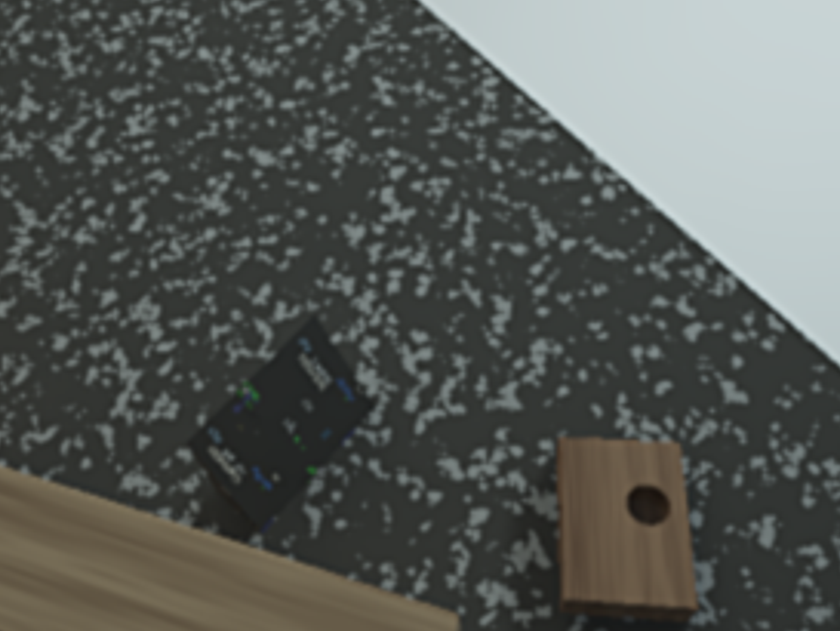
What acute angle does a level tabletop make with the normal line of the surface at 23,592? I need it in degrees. about 90 degrees
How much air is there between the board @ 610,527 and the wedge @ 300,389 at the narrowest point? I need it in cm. about 8.0cm
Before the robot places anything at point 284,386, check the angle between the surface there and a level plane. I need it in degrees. about 61 degrees
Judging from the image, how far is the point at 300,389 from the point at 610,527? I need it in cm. about 13.3cm
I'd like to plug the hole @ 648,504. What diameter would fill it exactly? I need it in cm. about 1.7cm
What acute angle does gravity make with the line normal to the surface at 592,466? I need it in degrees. about 0 degrees
